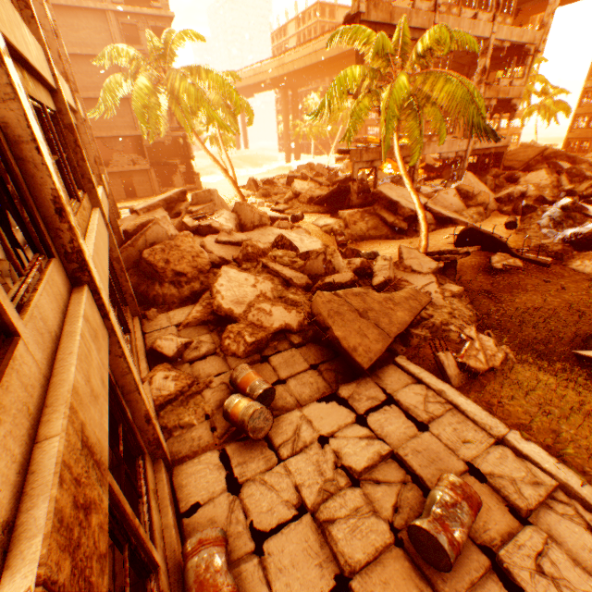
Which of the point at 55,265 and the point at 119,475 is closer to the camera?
the point at 55,265

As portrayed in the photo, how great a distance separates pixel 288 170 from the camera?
72562 millimetres

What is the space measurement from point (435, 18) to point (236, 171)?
6157cm

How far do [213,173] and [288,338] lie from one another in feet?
224

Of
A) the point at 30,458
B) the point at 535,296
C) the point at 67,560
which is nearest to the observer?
the point at 67,560

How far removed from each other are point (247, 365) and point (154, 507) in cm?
291

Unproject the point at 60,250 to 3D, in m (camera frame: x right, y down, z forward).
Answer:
(-2.39, -0.46, 3.00)

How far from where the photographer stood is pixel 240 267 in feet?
32.6

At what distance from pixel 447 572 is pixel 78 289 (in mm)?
5355

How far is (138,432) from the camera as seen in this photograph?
415cm

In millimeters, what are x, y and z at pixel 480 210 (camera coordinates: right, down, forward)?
(10852, -5031, 17406)

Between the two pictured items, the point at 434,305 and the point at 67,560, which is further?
the point at 434,305

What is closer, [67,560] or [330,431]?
[67,560]

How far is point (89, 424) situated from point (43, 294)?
1.06 meters

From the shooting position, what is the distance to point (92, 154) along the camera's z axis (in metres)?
10.5

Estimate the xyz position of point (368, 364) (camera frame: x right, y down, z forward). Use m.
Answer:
(1.51, 1.44, 6.17)

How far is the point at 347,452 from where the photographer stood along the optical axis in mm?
4945

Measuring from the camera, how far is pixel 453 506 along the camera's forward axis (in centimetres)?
365

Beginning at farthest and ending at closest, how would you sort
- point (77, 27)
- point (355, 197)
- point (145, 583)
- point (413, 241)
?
point (77, 27) > point (355, 197) > point (413, 241) > point (145, 583)

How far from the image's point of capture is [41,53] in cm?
526

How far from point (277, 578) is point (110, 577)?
193 centimetres

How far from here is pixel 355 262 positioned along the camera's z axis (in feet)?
32.1

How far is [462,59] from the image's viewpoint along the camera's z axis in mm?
23062
